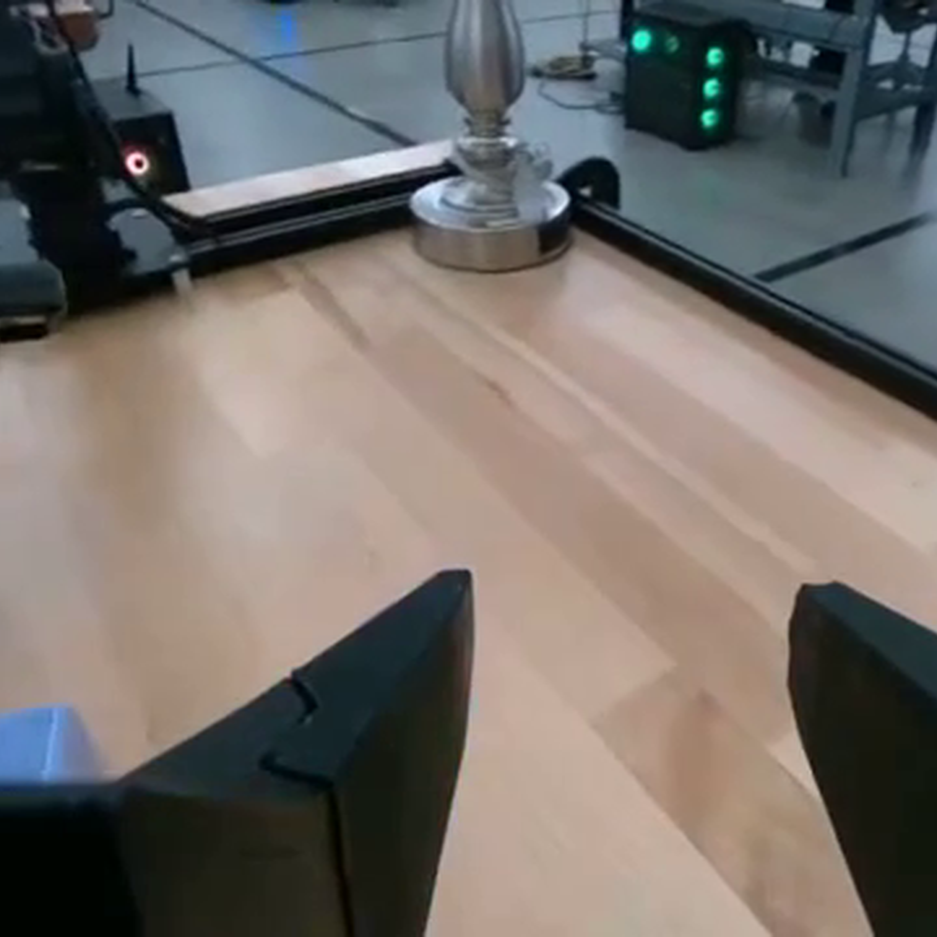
### Moving the small white-blue block at pixel 32,740 away from the photo's centre by pulling: which side is the puller on, left or right?
left

### After the wrist spins the camera 360 degrees about its viewing axis, where does the small white-blue block at pixel 32,740 appear, left or right?
left

